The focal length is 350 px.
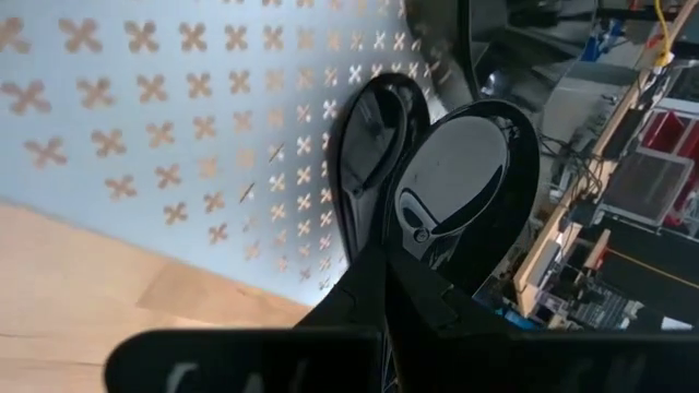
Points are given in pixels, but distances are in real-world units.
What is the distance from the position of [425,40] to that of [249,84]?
0.08 meters

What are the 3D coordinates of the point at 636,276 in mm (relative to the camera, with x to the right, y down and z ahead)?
(2700, 731, 3325)

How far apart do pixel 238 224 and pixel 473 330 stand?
8.3 cm

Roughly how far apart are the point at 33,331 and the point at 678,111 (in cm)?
466.2

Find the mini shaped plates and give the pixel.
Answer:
[464, 179]

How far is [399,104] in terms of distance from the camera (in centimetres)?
13.6

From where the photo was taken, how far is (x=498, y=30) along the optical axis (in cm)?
17.3

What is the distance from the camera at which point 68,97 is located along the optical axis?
0.07 metres

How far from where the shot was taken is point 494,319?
0.06 metres

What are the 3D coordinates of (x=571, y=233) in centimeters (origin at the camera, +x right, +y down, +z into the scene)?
(107.7, 16.3, 172.2)

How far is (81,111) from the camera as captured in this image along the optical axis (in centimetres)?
7.5

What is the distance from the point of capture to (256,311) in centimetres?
33.8

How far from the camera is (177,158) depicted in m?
0.09

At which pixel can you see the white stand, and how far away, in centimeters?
(164, 120), 8.8 centimeters

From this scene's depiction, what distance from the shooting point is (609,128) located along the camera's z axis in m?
1.66

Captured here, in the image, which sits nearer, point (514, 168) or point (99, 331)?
point (514, 168)

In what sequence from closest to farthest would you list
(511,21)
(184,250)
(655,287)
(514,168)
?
(184,250) → (514,168) → (511,21) → (655,287)

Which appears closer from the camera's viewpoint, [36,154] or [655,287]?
[36,154]

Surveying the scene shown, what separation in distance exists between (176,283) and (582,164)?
1863 mm
